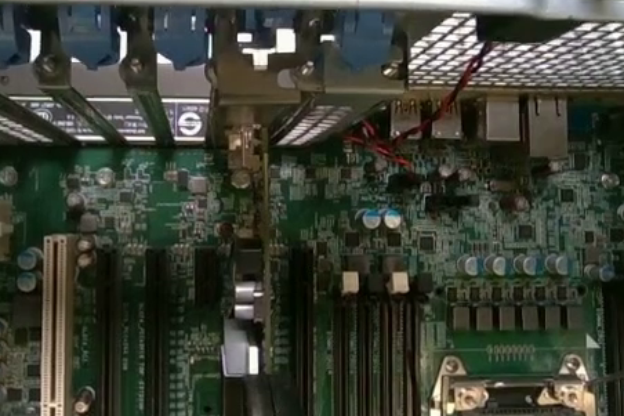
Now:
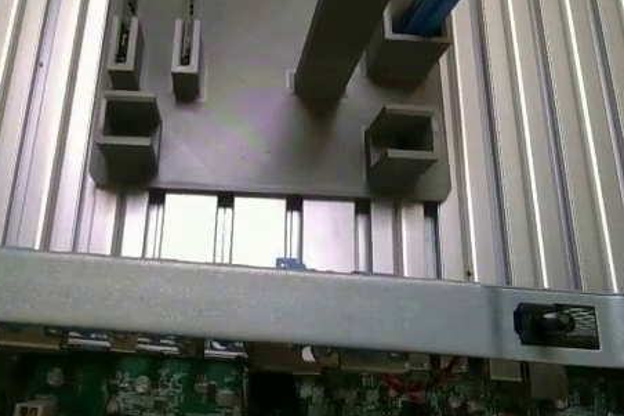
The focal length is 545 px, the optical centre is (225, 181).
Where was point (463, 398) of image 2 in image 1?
[454, 168]
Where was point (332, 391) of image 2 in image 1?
[314, 171]
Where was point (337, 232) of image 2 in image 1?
hidden
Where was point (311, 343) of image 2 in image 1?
[289, 5]
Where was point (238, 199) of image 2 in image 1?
out of view
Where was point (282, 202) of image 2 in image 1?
out of view
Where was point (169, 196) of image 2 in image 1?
out of view
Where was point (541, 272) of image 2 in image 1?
hidden
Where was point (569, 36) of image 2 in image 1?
out of view
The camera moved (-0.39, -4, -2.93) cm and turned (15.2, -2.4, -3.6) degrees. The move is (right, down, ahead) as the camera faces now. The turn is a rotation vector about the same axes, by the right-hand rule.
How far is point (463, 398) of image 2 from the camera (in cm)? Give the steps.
Match in image 1: (454, 168)
Lens distortion: small
Without the rotation = (454, 168) rotated by (-15.2, 2.4, 3.6) degrees = (485, 333)
Parallax in y = 333 − 398 = -65 px
Pixels from centre = 333 − 181 = 152 px
Depth = (focal length × move down − pixels from centre × move ahead) ÷ parallax = (545 × (-4) − 152 × (-2.93)) ÷ (-65) = (-2180 − (-445.36)) ÷ (-65) = -1734.64 ÷ (-65) = 26.7 cm
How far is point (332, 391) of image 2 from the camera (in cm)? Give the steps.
Match in image 1: (314, 171)
Lens distortion: small
Without the rotation = (314, 171) rotated by (-15.2, 2.4, 3.6) degrees = (337, 326)
Parallax in y = 326 − 391 = -65 px
Pixels from centre = 326 − 181 = 145 px
Depth = (focal length × move down − pixels from centre × move ahead) ÷ parallax = (545 × (-4) − 145 × (-2.93)) ÷ (-65) = (-2180 − (-424.85)) ÷ (-65) = -1755.15 ÷ (-65) = 27.0 cm
